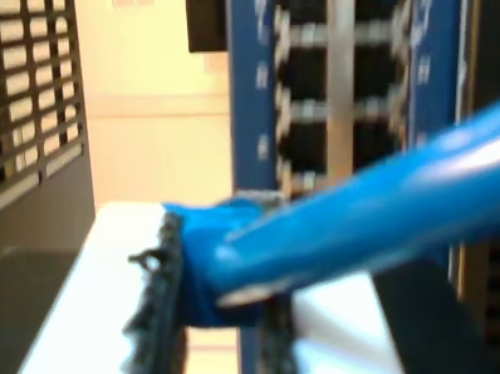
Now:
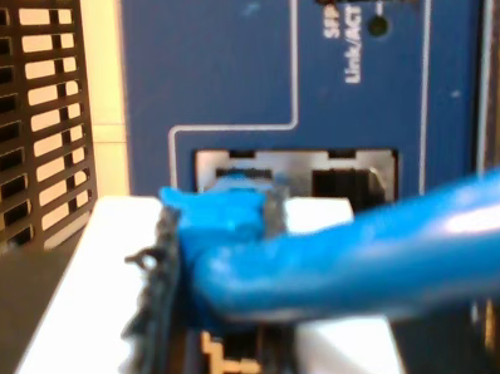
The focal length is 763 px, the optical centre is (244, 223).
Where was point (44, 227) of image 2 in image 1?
[46, 152]
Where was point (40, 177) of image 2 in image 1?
[42, 105]
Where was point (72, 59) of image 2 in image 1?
out of view
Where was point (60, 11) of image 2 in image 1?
out of view
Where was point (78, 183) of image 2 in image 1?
[71, 117]
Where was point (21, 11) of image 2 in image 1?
out of view
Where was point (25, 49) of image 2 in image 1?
out of view
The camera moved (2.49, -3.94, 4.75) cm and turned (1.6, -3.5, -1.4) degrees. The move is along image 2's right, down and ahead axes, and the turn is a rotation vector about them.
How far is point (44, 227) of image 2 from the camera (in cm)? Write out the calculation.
Same point in image 1: (46, 152)
Lens distortion: small
With the camera's turn undone = (46, 152) rotated by (-1.6, 3.5, 1.4) degrees = (97, 170)
Disparity in y = 170 - 227 = -57 px
Pixels from centre = 170 - 223 = -53 px
Depth = (focal length * move down - pixels from centre * move ahead) / disparity = (763 * (-3.94) - (-53) * 4.75) / (-57) = (-3006.22 - (-251.75)) / (-57) = -2754.47 / (-57) = 48.3 cm
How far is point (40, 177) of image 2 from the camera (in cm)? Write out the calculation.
Same point in image 1: (42, 105)
Lens distortion: small
With the camera's turn undone = (42, 105) rotated by (-1.6, 3.5, 1.4) degrees = (94, 124)
Disparity in x = 94 - 40 = 54 px
Pixels from centre = 94 - 244 = -150 px
Depth = (focal length * move right - pixels from centre * move ahead) / disparity = (763 * 2.49 - (-150) * 4.75) / 54 = (1899.87 - (-712.5)) / 54 = 2612.37 / 54 = 48.4 cm
